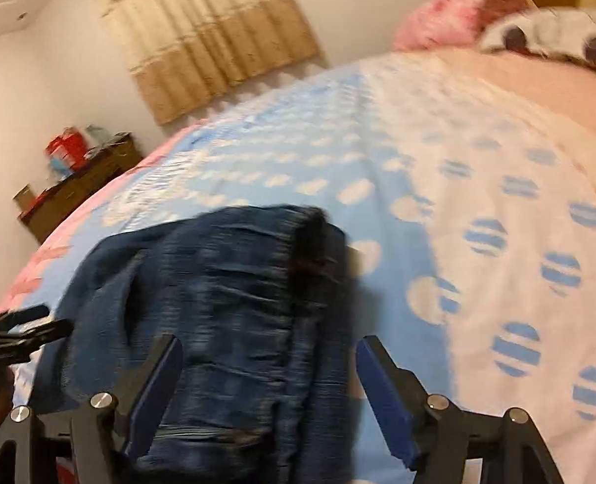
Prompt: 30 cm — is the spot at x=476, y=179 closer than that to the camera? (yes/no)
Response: Yes.

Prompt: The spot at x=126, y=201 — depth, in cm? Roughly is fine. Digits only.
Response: 71

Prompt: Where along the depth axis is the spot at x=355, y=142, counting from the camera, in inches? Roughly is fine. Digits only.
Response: 16

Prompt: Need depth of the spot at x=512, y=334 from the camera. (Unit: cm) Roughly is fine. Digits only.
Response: 12

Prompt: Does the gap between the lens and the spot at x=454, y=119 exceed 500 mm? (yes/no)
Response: No.

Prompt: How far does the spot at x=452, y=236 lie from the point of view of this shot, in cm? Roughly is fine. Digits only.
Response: 20

